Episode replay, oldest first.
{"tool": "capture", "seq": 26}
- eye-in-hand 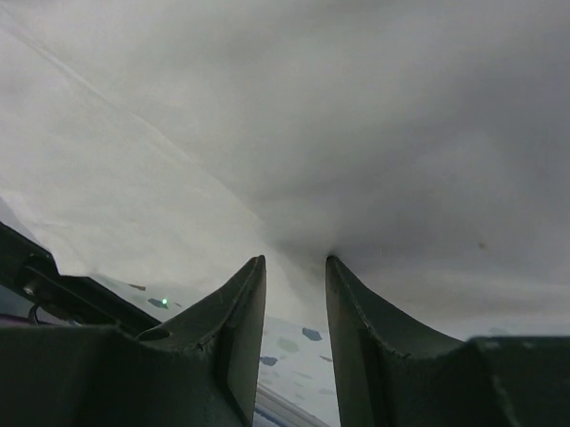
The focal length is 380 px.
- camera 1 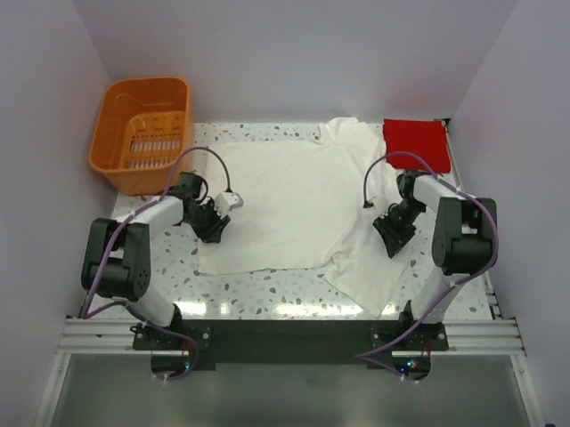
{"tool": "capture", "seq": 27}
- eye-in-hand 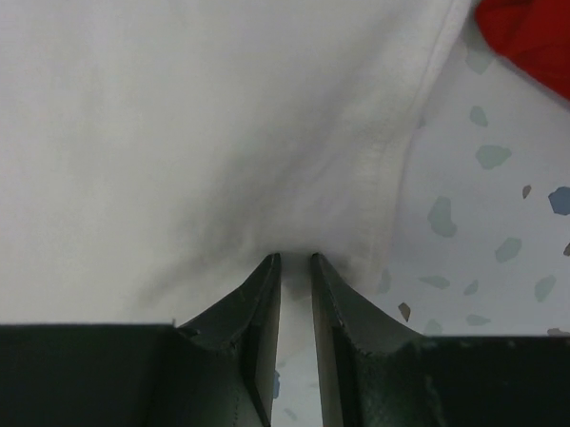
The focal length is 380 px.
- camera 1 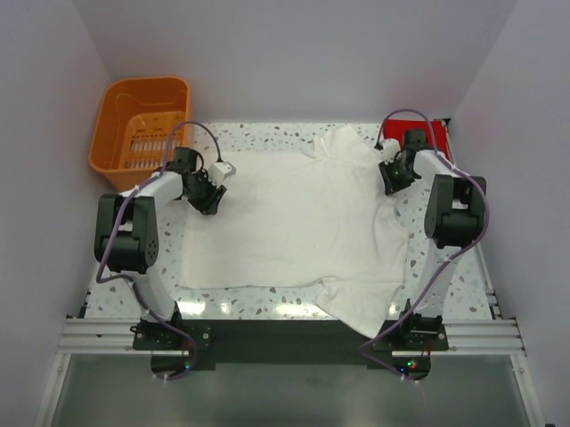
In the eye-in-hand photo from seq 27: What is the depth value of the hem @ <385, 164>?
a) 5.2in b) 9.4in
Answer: a)
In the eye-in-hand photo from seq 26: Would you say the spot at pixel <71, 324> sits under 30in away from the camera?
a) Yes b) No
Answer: a)
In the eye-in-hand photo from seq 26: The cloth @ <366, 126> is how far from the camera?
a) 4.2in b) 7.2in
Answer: a)
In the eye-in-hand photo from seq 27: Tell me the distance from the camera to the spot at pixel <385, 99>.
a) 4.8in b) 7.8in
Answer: a)
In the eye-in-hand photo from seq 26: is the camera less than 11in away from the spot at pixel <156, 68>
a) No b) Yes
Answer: b)
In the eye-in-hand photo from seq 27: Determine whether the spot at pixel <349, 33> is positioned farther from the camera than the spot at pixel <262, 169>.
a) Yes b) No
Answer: b)
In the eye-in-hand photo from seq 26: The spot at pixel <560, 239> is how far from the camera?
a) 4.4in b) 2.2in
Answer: a)
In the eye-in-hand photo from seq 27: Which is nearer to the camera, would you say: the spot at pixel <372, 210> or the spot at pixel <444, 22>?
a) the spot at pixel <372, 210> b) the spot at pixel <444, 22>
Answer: b)
